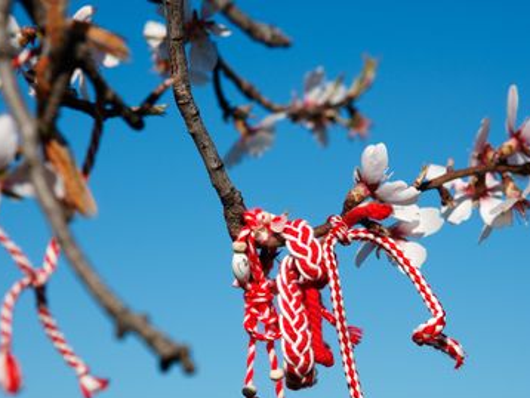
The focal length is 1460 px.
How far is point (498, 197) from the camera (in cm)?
60.0
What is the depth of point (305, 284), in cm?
58.6
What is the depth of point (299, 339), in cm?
56.6
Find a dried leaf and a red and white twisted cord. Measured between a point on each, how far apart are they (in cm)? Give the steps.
Dried leaf: at (70, 178), depth ≈ 42.9 cm
Red and white twisted cord: at (21, 261), depth ≈ 43.9 cm
Difference in the image plane ≈ 2.9 cm
Depth difference = 43.9 − 42.9 = 1.0 cm
Total distance = √(difference in the image plane² + depth difference²) = √(2.9² + 1.0²) = 3.1 cm
